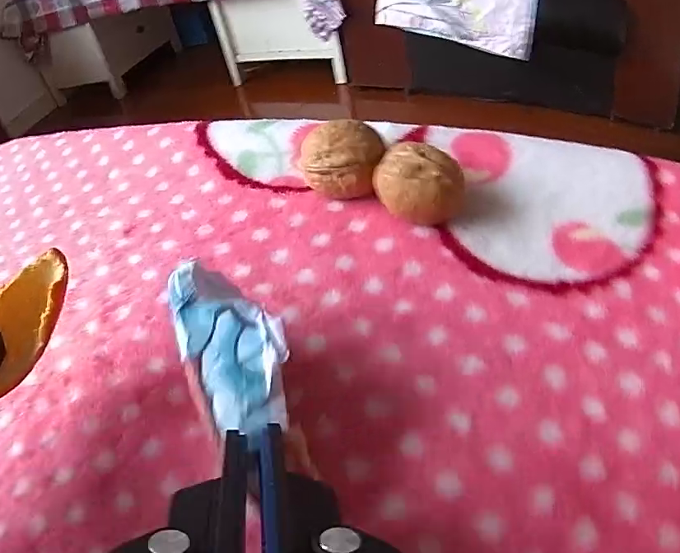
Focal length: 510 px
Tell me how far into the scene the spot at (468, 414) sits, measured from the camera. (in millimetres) Around 153 mm.
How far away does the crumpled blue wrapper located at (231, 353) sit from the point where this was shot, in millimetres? Around 129 mm.
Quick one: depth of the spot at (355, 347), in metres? Around 0.176 m.
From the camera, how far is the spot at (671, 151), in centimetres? Around 103.4 cm.
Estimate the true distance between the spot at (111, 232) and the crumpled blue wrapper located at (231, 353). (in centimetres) Around 14.7 cm.
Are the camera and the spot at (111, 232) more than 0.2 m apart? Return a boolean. True
